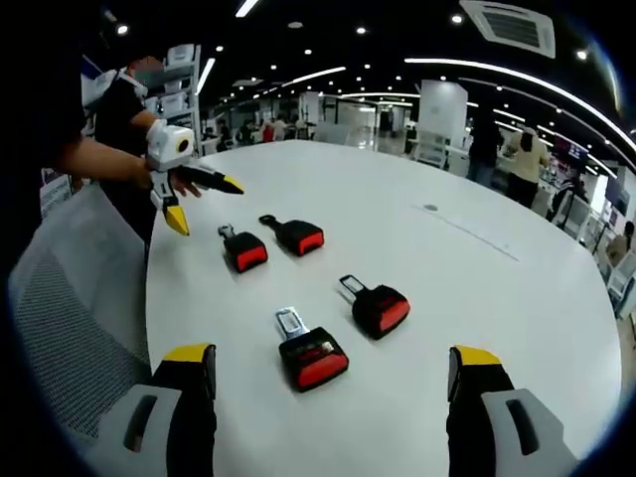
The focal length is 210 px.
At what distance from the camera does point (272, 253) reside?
0.317 metres

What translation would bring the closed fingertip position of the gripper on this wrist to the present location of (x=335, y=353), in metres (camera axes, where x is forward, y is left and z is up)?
(0.037, -0.004, -0.029)

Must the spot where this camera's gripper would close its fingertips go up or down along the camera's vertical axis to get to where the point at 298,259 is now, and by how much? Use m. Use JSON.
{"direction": "up", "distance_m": 0.042}

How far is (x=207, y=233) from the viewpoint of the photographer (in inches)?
14.55

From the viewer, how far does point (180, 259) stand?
0.974ft

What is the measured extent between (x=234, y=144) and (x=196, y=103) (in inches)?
152.51

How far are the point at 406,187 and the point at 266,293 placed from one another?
1.815ft

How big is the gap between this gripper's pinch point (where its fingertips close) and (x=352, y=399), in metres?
0.075

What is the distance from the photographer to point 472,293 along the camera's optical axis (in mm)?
245

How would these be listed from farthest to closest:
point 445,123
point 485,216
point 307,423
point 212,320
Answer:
point 445,123 → point 485,216 → point 212,320 → point 307,423

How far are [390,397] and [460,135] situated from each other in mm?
6039

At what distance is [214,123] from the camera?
4756 mm

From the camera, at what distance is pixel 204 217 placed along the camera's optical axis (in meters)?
0.428

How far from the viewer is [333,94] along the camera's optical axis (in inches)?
216.35

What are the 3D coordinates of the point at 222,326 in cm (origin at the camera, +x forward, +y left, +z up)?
(20.3, 11.6, -8.9)

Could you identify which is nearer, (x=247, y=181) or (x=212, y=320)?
(x=212, y=320)

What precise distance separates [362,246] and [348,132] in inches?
57.96

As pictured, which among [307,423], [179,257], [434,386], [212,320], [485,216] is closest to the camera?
[307,423]

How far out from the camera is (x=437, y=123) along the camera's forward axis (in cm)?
413.0

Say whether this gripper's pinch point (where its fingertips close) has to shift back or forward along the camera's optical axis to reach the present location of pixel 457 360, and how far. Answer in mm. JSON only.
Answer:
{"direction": "back", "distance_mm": 49}

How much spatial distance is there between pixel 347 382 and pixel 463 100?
616.9 centimetres

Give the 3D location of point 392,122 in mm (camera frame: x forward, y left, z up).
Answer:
(5206, -1930, 3642)

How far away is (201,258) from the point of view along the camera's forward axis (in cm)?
30.1

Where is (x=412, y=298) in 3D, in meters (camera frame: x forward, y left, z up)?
(0.245, -0.109, -0.066)

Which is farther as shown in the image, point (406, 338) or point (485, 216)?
point (485, 216)

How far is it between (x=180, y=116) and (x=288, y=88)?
544.0 cm

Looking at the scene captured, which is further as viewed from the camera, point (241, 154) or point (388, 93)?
point (388, 93)
